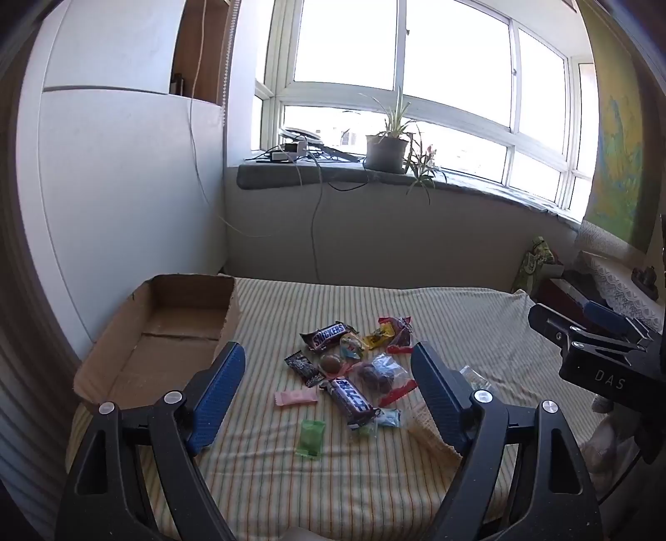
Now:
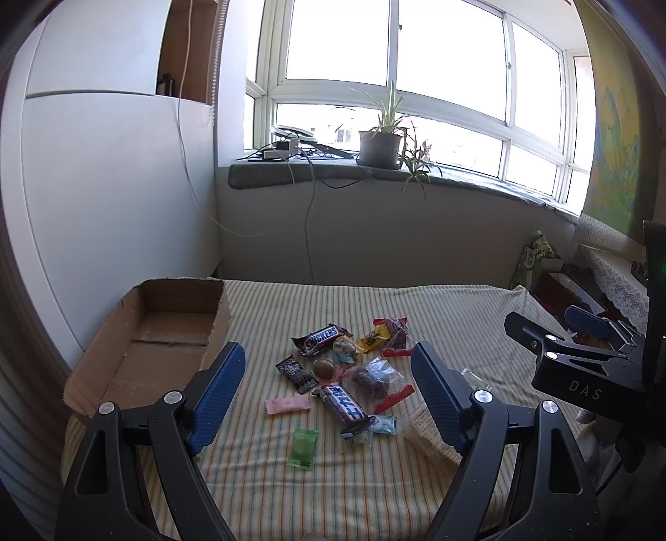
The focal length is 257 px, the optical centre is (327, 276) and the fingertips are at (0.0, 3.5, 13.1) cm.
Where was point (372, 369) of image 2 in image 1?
[378, 364]
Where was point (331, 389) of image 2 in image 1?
[338, 383]
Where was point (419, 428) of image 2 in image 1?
[422, 420]
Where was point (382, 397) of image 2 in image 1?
[387, 391]
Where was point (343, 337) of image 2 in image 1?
[350, 334]
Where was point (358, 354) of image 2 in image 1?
[364, 351]
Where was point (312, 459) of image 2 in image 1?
[320, 449]
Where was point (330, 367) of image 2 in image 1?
[337, 362]
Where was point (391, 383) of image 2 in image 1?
[395, 378]
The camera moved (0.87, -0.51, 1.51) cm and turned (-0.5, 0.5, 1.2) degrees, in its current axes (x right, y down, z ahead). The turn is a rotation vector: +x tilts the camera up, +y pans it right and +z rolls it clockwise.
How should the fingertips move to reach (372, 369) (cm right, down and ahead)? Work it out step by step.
Match in image 1: (378, 364)
Lens distortion: small
Corrected for the turn = (378, 364) rotated by (0.5, -0.5, -1.2) degrees = (377, 360)
Parallax in y = 360 - 369 = -9 px, too small to triangulate
Estimated depth ≈ 28.1 cm
Right of the camera ≈ 5.2 cm
Down from the camera ≈ 10.8 cm
Offset = (right, down, depth) - fingertips = (5.2, 10.8, 28.1) - (0.0, 3.5, 13.1) = (5.2, 7.3, 15.0) cm
Would closing now pinch that exact spot? no
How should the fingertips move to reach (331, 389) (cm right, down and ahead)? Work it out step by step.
Match in image 1: (338, 383)
Lens distortion: too large to triangulate
Estimated depth ≈ 26.3 cm
Right of the camera ≈ 0.3 cm
Down from the camera ≈ 12.5 cm
Offset = (right, down, depth) - fingertips = (0.3, 12.5, 26.3) - (0.0, 3.5, 13.1) = (0.3, 9.0, 13.2) cm
Would closing now pinch that exact spot? no
